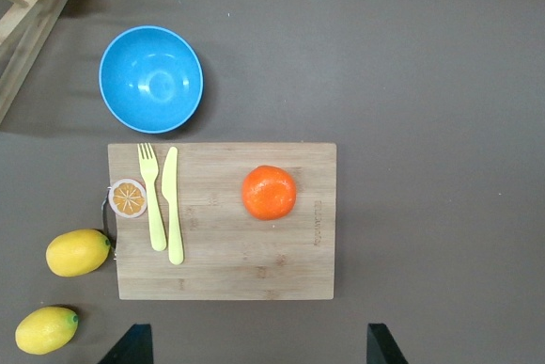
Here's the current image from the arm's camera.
Work out whether, in its camera frame, the gripper shifts up or down to point straight at the orange slice seen at x=127, y=197.
Answer: Looks like up.
From what the wrist cam shows, up or down to be dead-on the blue bowl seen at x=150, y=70?
Answer: Needs to go up.
find the forward offset of the blue bowl from the fingertips along the tool axis
Report lengths in millimetres.
Answer: Close to 358 mm.
what sideways move puts the gripper in line with the orange slice seen at x=127, y=197 (millimetres)?
Answer: For the orange slice seen at x=127, y=197: 218 mm to the left.
